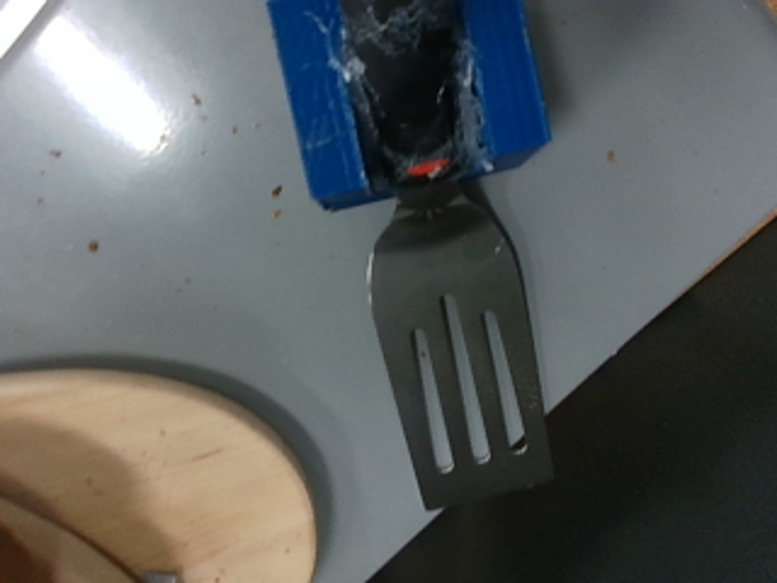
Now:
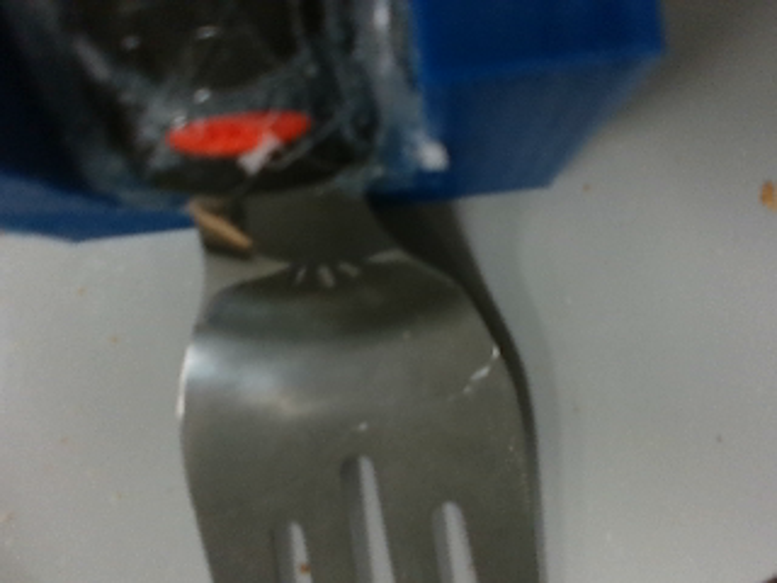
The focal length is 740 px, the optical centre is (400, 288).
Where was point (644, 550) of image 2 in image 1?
[577, 324]
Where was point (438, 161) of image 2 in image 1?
[490, 168]
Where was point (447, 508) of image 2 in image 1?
[487, 313]
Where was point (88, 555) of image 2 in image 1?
[323, 360]
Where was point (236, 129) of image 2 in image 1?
[428, 166]
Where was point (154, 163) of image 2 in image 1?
[398, 179]
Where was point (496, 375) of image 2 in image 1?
[504, 250]
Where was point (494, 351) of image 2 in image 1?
[502, 239]
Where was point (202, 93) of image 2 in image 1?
[420, 157]
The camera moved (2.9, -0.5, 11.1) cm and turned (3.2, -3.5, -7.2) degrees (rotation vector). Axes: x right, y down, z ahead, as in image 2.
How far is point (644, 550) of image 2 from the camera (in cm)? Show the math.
Match in image 1: (577, 324)
Lens distortion: small
Corrected for the turn = (577, 324) rotated by (-3.2, 3.5, 7.2) degrees = (618, 392)
Shift in y = 392 - 550 = -158 px
Pixels from centre = 392 - 288 = 104 px
Depth = (focal length * move down - pixels from centre * move ahead) / shift = (740 * (-0.5) - 104 * 11.1) / (-158) = (-370 - 1154.4) / (-158) = -1524.4 / (-158) = 9.6 cm
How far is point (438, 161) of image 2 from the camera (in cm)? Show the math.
Match in image 1: (490, 168)
Lens distortion: small
Corrected for the turn = (490, 168) rotated by (-3.2, 3.5, 7.2) degrees = (547, 224)
Shift in x = 547 - 438 = 109 px
Pixels from centre = 547 - 400 = 147 px
Depth = (focal length * move right - pixels from centre * move ahead) / shift = (740 * 2.9 - 147 * 11.1) / 109 = (2146 - 1631.7) / 109 = 514.3 / 109 = 4.7 cm
